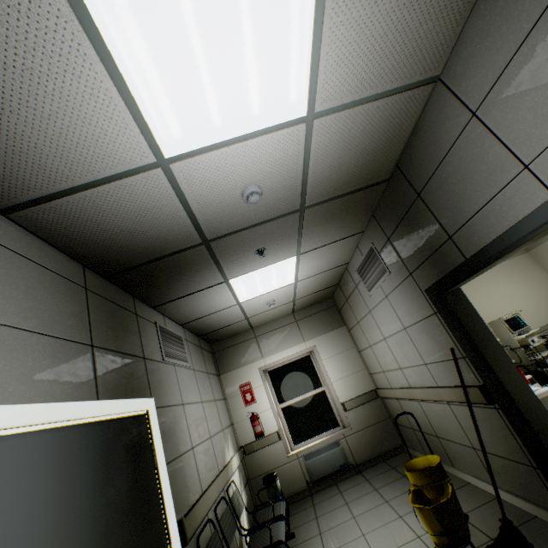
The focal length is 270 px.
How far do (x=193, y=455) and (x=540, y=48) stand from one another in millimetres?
4273

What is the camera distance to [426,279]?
2867mm

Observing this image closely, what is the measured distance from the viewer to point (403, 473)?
4.40 m

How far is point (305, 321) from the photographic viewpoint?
6332 mm

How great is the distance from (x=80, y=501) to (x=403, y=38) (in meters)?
3.12

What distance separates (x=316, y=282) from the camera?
196 inches

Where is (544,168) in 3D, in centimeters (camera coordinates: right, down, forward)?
(151, -59, 153)

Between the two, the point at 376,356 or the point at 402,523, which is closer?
the point at 402,523

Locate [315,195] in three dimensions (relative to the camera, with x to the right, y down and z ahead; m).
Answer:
(0.40, -0.75, 2.62)

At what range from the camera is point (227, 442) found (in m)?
4.64

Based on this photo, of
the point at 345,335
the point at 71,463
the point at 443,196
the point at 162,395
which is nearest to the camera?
the point at 71,463

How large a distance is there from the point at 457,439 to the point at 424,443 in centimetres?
121

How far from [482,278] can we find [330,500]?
19.0ft

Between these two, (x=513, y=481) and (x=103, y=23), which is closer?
(x=103, y=23)

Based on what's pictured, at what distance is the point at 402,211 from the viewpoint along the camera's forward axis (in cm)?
285

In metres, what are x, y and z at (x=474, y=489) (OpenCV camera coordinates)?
(2.39, 2.56, 3.26)

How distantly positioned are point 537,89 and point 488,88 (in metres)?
0.28

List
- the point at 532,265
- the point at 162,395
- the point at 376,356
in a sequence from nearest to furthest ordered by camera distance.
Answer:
the point at 162,395 → the point at 376,356 → the point at 532,265

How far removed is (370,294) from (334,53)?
11.3 feet

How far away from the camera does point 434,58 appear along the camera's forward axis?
1.77 m

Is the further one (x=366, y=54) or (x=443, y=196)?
(x=443, y=196)

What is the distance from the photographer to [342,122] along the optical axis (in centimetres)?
196

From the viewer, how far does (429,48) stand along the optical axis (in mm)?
1695
